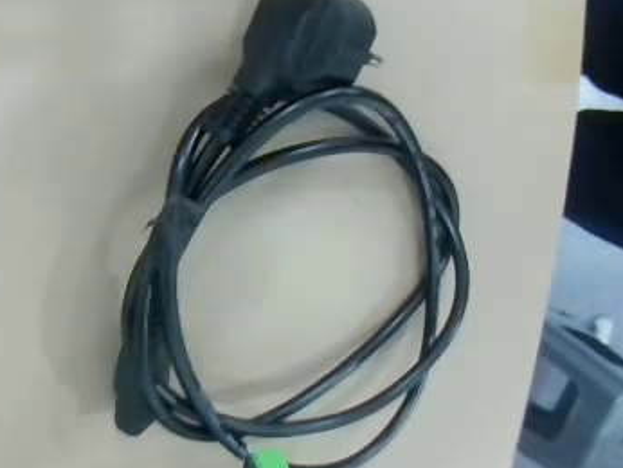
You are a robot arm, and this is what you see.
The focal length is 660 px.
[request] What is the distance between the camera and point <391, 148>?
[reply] The depth is 9.3 inches.
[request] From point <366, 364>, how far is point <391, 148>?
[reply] Somewhere around 3.4 inches.
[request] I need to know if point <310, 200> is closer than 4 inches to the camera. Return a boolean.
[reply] false
